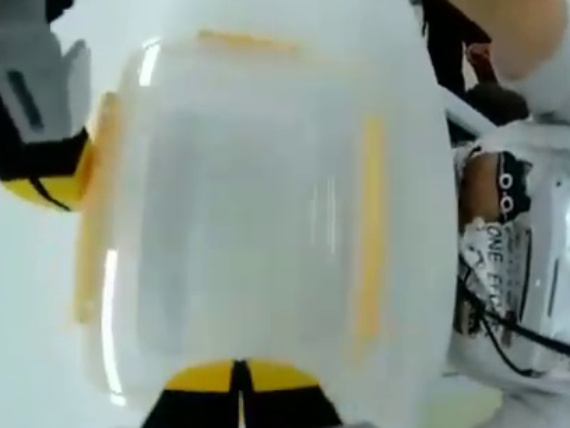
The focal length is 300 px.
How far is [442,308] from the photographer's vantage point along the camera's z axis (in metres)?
0.23

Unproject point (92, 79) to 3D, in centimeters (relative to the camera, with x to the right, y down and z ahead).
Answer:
(-15.5, -11.6, 18.9)

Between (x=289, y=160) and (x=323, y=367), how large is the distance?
0.15 metres

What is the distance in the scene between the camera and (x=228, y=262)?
0.637ft

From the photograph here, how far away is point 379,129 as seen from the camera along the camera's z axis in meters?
0.23

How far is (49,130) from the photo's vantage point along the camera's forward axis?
7.9 cm

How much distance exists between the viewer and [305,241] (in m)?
0.21

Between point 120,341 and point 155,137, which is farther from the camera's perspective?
point 155,137

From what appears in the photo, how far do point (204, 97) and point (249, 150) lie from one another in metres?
0.06

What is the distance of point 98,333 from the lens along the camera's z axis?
0.545 ft

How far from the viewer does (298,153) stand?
0.708ft

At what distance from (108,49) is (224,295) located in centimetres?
23.0

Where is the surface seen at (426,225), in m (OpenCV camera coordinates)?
(0.123, 0.009, 0.233)

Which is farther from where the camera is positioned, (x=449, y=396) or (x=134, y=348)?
(x=449, y=396)

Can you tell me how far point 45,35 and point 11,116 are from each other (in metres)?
0.04

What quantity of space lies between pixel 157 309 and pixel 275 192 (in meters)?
0.12

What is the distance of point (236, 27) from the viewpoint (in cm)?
22.3

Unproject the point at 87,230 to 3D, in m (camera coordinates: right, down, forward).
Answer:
(-0.139, 0.011, 0.175)

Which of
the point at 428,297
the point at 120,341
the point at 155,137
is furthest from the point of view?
the point at 428,297

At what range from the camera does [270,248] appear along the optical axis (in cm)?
20.2

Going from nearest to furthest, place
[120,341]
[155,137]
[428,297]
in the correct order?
[120,341], [155,137], [428,297]

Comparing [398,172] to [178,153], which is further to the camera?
[398,172]

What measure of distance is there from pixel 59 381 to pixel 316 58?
34.5cm
